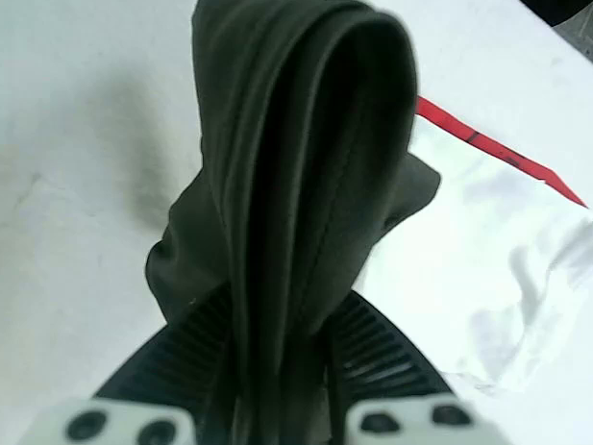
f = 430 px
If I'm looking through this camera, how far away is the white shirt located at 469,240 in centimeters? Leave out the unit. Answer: 32.9
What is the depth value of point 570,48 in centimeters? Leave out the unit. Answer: 34.7
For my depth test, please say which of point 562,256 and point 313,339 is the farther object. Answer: point 562,256
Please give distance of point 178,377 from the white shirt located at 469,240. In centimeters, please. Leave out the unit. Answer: 28.8
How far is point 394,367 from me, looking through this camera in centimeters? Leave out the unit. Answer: 9.1
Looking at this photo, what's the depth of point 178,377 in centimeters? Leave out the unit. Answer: 8.8
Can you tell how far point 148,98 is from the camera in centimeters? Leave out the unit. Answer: 27.2
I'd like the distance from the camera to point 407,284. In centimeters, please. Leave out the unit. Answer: 31.7
